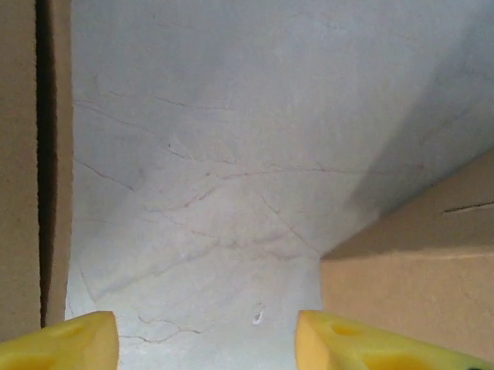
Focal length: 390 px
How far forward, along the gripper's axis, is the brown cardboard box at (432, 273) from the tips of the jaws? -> 2.3 in
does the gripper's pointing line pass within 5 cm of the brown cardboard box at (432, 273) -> no
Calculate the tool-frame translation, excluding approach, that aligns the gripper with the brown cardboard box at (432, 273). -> right by 3.7 in and down by 1.2 in
